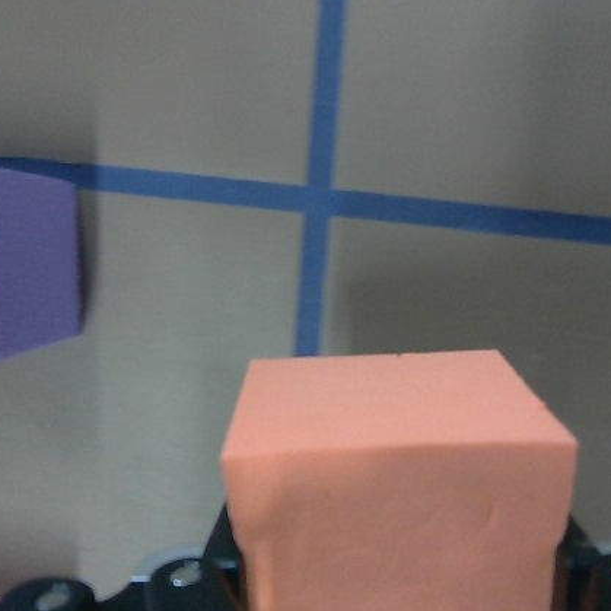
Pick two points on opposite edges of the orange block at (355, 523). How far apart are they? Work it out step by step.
Physical size ≈ 6.0 cm
Edges: (232, 523), (565, 523)
Size in pixels = 565 - 232 = 333 px
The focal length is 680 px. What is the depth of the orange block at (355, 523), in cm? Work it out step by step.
Distance from the camera = focal length * physical size / size in pixels = 680 * 6.0 / 333 = 12.3 cm
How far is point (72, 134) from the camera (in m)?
0.26
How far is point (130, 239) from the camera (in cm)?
26.6
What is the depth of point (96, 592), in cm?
28.8
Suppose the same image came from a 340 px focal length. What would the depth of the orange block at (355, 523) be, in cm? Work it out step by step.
Distance from the camera = focal length * physical size / size in pixels = 340 * 6.0 / 333 = 6.1 cm
